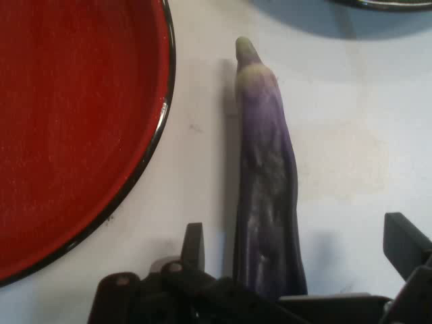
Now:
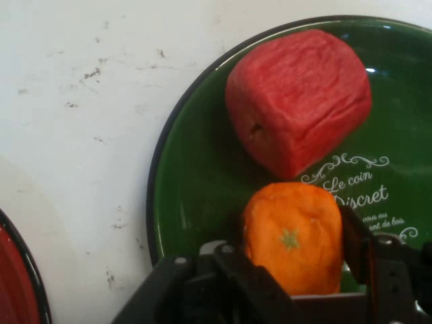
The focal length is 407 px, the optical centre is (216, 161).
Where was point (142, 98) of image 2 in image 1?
out of view
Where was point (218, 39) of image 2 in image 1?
out of view
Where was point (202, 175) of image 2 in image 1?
out of view
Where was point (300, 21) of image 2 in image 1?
out of view
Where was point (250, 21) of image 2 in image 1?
out of view
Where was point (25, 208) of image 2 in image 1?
out of view
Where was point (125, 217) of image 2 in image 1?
out of view
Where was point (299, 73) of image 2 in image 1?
out of view
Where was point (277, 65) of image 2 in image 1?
out of view
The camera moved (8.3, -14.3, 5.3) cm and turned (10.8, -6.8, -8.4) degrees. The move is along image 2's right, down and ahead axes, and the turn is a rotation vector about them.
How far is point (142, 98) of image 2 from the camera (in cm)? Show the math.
Same point in image 1: out of view, so can't triangulate
Depth ≈ 27.2 cm
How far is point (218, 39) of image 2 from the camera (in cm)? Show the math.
Same point in image 1: out of view, so can't triangulate
Depth ≈ 28.7 cm
